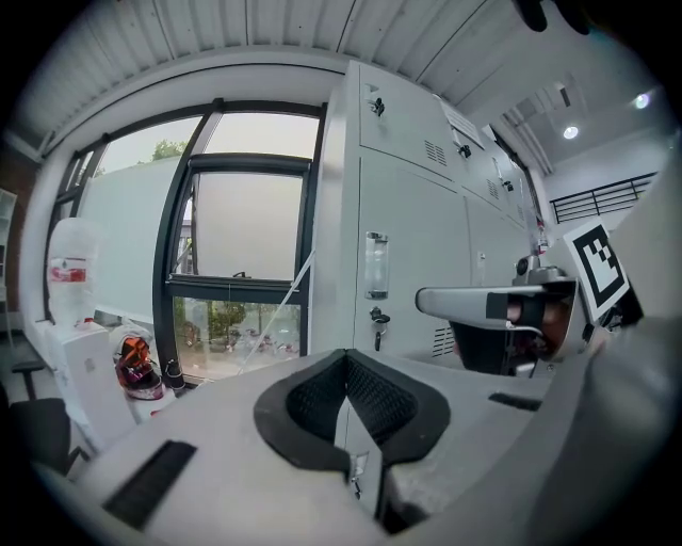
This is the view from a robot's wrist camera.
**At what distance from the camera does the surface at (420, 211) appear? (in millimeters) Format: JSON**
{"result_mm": 286}

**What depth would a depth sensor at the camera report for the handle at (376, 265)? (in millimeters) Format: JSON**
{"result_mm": 253}

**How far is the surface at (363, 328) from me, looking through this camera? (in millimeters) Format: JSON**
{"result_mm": 242}

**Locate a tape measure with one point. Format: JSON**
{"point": null}

